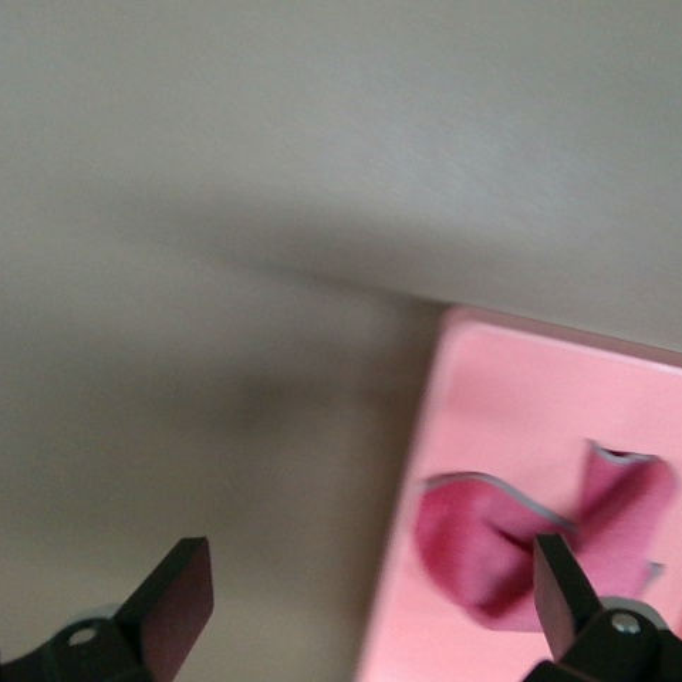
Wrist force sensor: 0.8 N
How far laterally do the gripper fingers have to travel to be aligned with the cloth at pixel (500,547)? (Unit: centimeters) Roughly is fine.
Just about 7 centimetres to the right.
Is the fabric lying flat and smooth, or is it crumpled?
Crumpled
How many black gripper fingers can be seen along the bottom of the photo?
Two
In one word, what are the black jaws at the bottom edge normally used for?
Gripping
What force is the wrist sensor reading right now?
The wrist force sensor reads 0.8 N.
